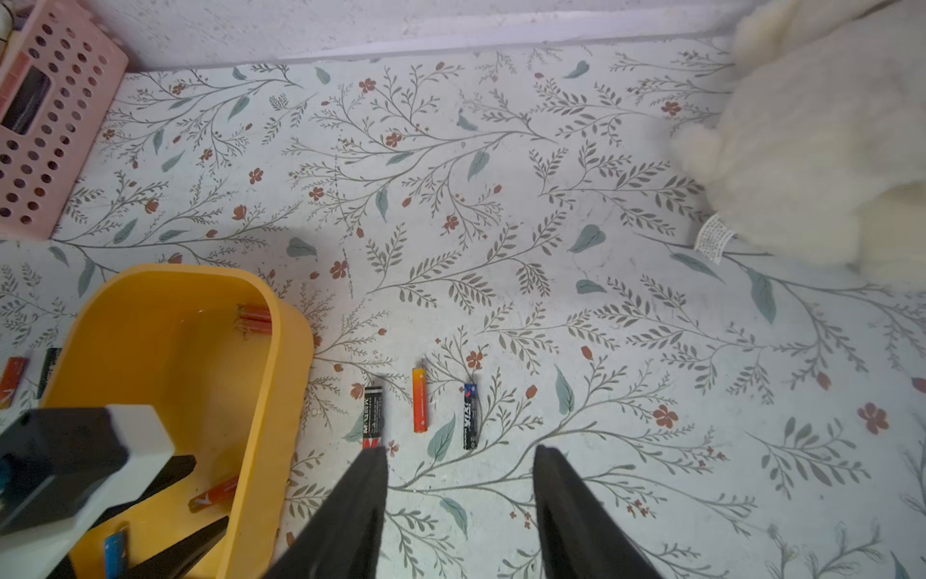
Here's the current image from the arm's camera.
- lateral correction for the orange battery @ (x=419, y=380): left by 0.032 meters
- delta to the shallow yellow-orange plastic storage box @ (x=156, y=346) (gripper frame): left by 0.262 meters; down by 0.081 meters; forward by 0.161 meters
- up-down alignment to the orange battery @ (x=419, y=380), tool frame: down by 0.085 meters
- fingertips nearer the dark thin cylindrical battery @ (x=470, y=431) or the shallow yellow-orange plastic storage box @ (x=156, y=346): the dark thin cylindrical battery
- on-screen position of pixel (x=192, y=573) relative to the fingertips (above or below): below
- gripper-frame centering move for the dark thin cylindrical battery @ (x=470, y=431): right by 0.007 meters; down by 0.104 meters
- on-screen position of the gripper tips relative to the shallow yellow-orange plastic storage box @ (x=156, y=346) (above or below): below
